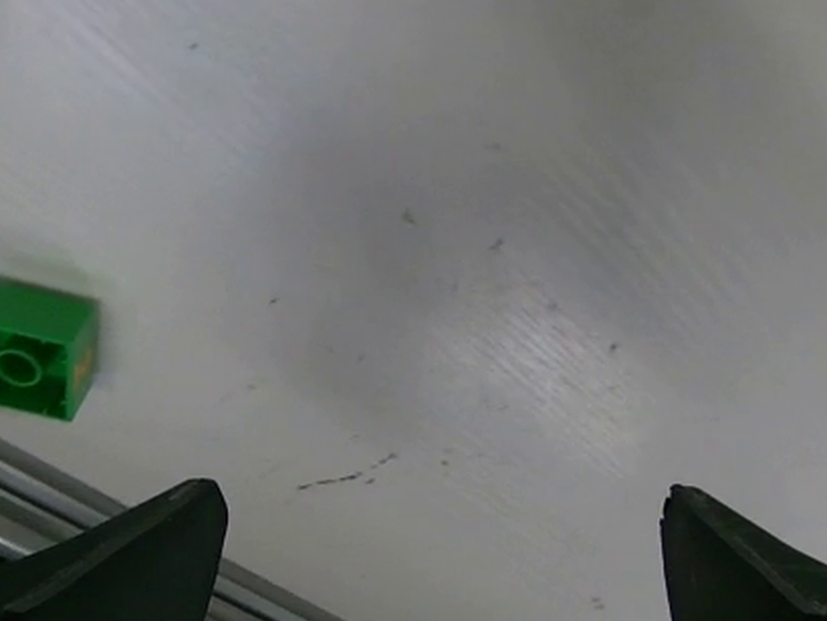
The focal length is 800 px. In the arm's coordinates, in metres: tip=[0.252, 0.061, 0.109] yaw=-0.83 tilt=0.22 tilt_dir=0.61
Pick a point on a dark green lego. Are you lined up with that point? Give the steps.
Dark green lego: at (25, 335)
Where the gripper would land: (433, 256)
Error right in the image: about -0.113 m
Error up in the image: about -0.013 m
Image right, in the arm's axes = (cos(yaw), sin(yaw)) = (cos(-0.83), sin(-0.83)) = (0.675, -0.738)
Image up, in the arm's axes = (-sin(yaw), cos(yaw)) = (0.738, 0.675)
Move = error right * image right + error up * image up = -0.113 * (0.675, -0.738) + (-0.013) * (0.738, 0.675) = (-0.086, 0.075) m
Target = tip + move = (0.252, 0.061) + (-0.086, 0.075) = (0.166, 0.136) m
Length of the move = sqrt((-0.086)^2 + 0.075^2) = 0.114 m
Lined up (within 0.02 m)? 0.114 >= 0.02, so no
